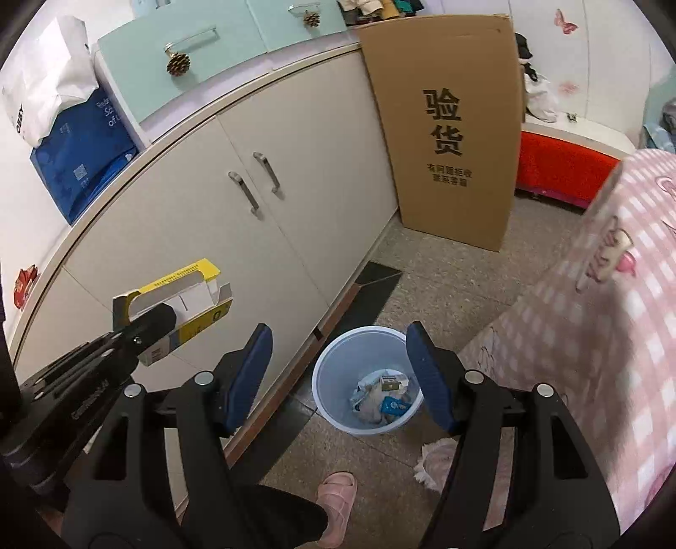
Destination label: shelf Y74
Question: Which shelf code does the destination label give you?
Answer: The label gives shelf Y74.

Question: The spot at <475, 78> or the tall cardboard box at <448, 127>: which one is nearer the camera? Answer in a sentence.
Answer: That would be the spot at <475, 78>.

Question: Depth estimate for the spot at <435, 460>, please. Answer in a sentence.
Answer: The depth is 9.7 inches.

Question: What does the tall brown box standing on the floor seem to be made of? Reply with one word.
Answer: Cardboard

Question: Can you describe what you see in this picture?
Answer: A small open yellow and white box is in front of pale cabinets, with a round bin holding some rubbish on the floor, a tall brown box behind it and a pink checked cloth to the right.

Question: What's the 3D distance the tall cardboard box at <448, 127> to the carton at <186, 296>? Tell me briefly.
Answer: Around 30.1 inches, point to point.

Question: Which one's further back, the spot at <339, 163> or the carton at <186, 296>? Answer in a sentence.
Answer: The spot at <339, 163> lies farther out.

